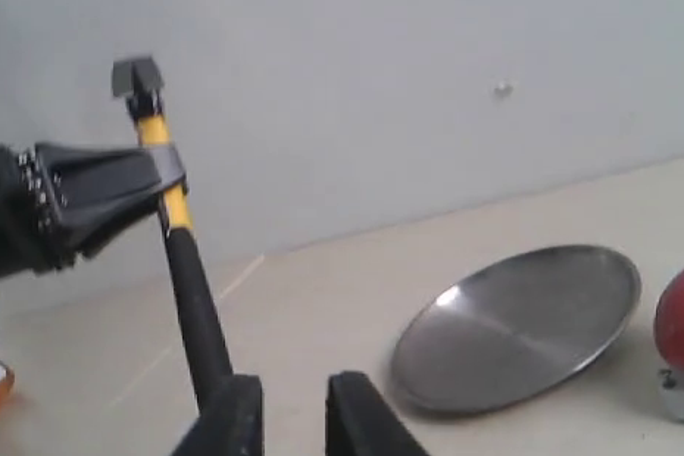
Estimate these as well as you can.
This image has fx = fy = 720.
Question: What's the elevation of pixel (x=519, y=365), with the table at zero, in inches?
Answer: 0.0

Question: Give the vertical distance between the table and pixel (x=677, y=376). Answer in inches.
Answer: 1.1

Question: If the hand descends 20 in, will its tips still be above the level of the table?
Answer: No.

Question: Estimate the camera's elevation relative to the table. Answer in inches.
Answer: 12.1

